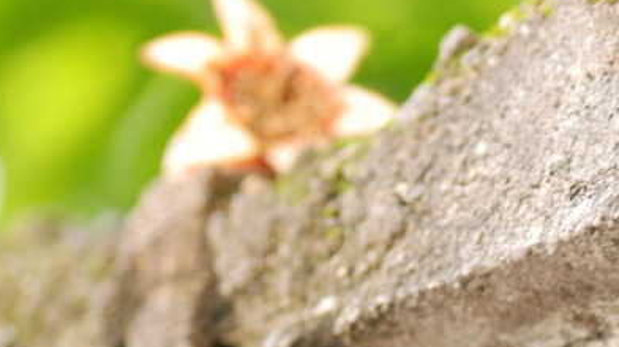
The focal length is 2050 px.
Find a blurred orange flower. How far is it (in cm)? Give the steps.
Position in the image: (264, 89)
Edges: (144, 63), (393, 104)
Size in pixels = √((393 - 144)² + (104 - 63)²) = 252 px
Actual size ≈ 3.5 cm
Distance = focal length · actual size / size in pixels = 2050 · 3.5 / 252 = 28.5 cm
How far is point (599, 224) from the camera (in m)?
0.216
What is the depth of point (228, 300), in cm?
25.8
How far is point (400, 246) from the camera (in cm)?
23.7
